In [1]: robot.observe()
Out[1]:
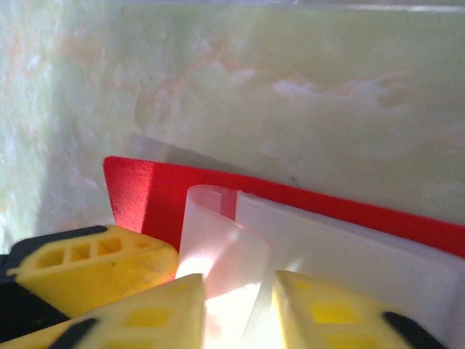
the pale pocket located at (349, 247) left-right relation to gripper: right
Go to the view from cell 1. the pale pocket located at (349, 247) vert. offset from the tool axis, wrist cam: up by 0.017m
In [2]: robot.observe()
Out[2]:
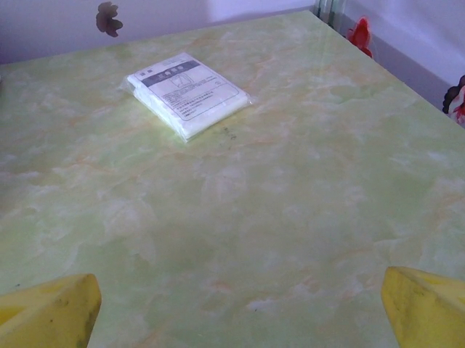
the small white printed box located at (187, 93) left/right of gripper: left
